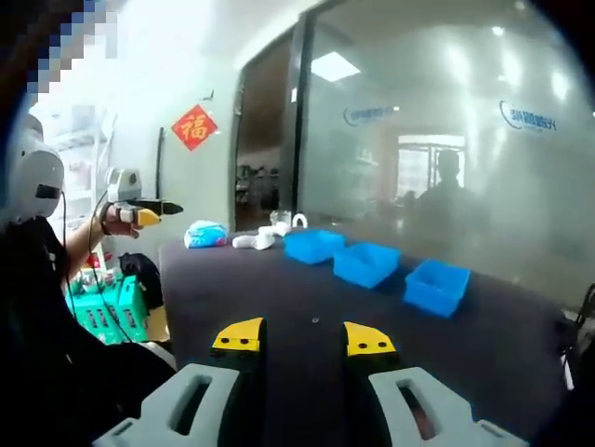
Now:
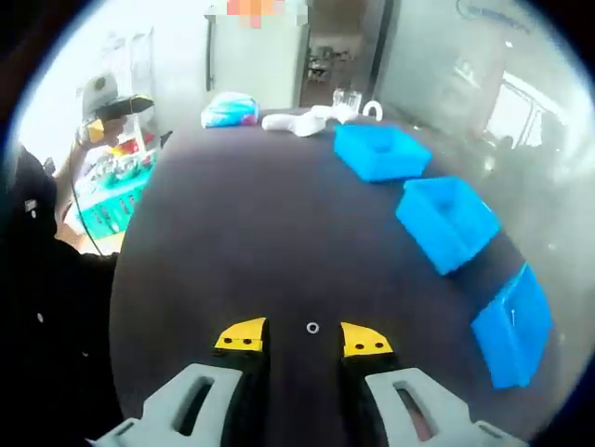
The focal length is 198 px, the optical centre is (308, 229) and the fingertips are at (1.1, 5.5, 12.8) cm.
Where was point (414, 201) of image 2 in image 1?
[340, 260]
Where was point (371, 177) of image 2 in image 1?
[314, 260]
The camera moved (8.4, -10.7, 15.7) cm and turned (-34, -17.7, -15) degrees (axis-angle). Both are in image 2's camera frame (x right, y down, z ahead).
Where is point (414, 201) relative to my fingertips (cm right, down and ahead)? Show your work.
Same point in image 1: (340, 260)
Lens distortion: too large to triangulate
Estimated depth ~ 21.2 cm
Right of the camera ~ 12.7 cm
Down from the camera ~ -3.4 cm
From the fingertips = (right, down, depth) - fingertips = (12.7, -3.4, 21.2) - (1.1, 5.5, 12.8) = (11.6, -8.9, 8.4) cm
Between the fingers? no
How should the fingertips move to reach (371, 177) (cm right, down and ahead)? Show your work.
Same point in image 1: (314, 260)
Lens distortion: too large to triangulate
Estimated depth ~ 28.5 cm
Right of the camera ~ 9.7 cm
Down from the camera ~ -8.1 cm
From the fingertips = (right, down, depth) - fingertips = (9.7, -8.1, 28.5) - (1.1, 5.5, 12.8) = (8.6, -13.6, 15.7) cm
Between the fingers? no
